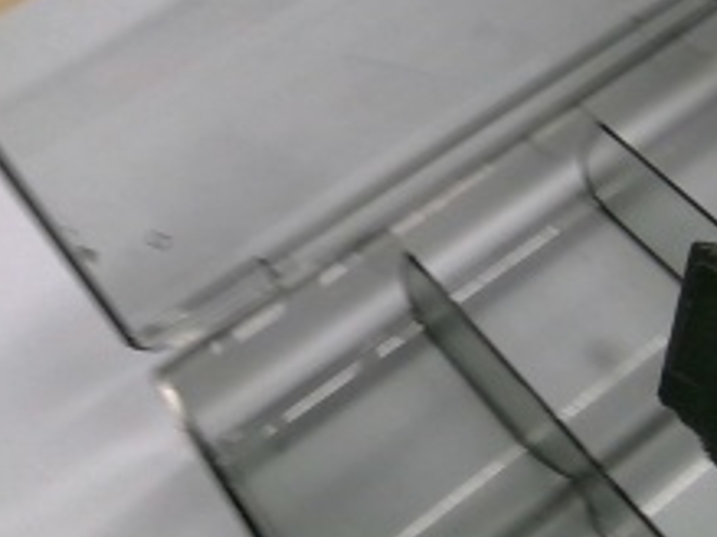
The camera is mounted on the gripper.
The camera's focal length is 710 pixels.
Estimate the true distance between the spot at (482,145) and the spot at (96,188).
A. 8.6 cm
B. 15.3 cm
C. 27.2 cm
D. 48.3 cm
A
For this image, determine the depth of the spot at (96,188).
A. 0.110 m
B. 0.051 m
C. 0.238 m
A
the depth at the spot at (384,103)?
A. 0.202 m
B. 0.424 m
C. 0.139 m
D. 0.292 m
C
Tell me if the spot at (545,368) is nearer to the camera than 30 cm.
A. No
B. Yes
B
